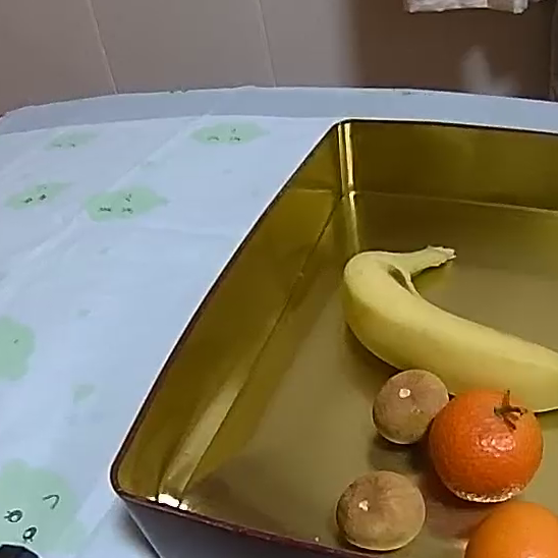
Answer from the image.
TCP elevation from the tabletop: 80mm.
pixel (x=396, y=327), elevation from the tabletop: 31mm.
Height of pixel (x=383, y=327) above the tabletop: 30mm.
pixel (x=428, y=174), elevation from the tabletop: 17mm.
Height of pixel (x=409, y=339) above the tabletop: 29mm.
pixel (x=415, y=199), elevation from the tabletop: 0mm.
